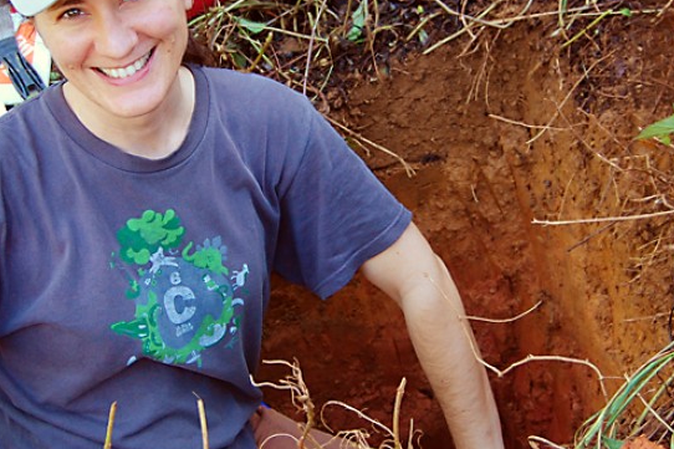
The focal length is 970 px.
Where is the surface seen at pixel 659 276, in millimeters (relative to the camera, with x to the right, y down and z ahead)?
(785, 128, 2433)

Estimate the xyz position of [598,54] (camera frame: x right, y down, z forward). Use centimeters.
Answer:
(71, -46, 270)

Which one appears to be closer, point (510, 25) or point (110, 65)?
point (110, 65)

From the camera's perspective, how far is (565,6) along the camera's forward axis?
274 centimetres

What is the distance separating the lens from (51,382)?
1865mm

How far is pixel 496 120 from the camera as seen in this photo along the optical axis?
116 inches

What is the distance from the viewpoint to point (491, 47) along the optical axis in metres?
2.85

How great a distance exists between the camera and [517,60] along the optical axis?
2.85 metres

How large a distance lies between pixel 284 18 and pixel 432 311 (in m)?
1.13

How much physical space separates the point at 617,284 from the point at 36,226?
5.07ft

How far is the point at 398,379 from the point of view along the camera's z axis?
3.16 metres

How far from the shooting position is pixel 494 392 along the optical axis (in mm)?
3137

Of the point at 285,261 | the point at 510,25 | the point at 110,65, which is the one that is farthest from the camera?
the point at 510,25

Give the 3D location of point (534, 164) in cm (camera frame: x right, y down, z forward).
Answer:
(58, -18, 291)

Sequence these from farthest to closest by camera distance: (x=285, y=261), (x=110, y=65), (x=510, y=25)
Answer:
(x=510, y=25), (x=285, y=261), (x=110, y=65)

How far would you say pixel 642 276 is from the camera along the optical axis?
2.48 meters

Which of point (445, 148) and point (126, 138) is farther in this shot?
point (445, 148)

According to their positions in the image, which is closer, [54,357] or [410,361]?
[54,357]

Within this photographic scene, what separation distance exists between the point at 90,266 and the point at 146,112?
31cm

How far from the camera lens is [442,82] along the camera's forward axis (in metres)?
2.88

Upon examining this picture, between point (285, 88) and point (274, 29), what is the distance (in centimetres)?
85

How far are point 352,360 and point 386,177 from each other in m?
0.61

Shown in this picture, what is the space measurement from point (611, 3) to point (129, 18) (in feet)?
5.00
